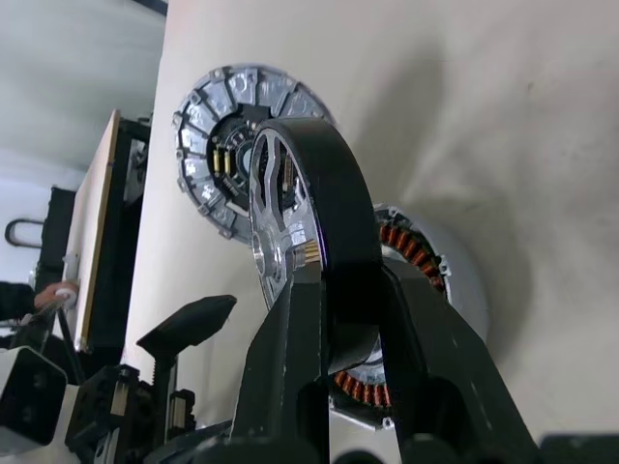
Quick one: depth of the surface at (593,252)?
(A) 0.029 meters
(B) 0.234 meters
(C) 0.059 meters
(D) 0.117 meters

(D)

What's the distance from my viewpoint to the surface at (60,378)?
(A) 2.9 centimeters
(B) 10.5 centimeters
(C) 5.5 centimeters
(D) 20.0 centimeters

(D)

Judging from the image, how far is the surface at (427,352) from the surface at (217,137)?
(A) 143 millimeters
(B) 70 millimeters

(A)

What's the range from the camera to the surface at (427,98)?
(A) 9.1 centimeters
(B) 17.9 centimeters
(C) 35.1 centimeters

(B)

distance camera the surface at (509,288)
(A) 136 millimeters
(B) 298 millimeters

(A)

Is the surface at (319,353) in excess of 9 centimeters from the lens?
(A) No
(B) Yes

(A)

